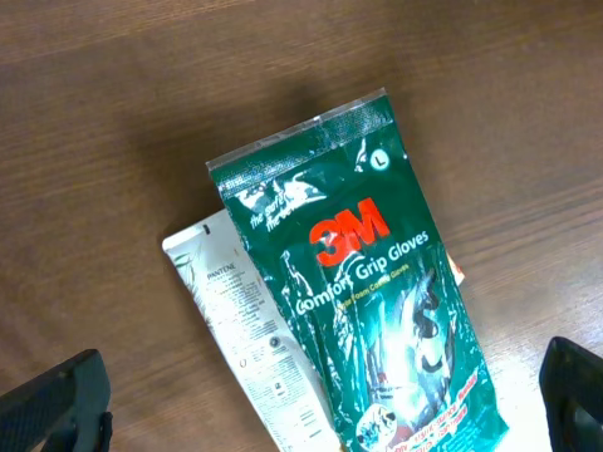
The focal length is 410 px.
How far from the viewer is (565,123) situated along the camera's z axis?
366 mm

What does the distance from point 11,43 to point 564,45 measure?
1.526 ft

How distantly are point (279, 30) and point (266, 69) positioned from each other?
0.035 m

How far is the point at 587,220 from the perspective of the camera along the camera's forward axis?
1.199 feet

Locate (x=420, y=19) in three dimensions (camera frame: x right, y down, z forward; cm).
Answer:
(10.4, -18.0, 35.0)

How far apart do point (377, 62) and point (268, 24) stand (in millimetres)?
96

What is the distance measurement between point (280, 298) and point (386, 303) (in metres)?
0.075

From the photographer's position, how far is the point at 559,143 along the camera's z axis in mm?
365

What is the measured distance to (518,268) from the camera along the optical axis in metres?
0.355

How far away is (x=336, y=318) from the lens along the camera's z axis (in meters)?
0.271

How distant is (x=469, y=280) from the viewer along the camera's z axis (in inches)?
13.69

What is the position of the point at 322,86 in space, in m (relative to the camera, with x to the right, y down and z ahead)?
(0.017, -0.115, 0.336)

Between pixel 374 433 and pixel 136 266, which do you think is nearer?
pixel 374 433

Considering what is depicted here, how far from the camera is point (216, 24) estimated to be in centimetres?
32.7

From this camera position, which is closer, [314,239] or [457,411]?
[314,239]

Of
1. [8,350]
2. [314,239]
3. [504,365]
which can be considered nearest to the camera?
[314,239]

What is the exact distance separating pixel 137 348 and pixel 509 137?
357mm

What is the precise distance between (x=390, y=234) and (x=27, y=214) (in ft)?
0.866

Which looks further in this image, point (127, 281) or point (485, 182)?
point (485, 182)

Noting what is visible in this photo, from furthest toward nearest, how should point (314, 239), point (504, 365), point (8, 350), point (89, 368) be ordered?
1. point (504, 365)
2. point (8, 350)
3. point (314, 239)
4. point (89, 368)

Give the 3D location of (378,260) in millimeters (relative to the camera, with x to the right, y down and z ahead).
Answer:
(53, 24, 280)

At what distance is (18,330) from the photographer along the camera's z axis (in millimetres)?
299

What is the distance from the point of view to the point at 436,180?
0.347m
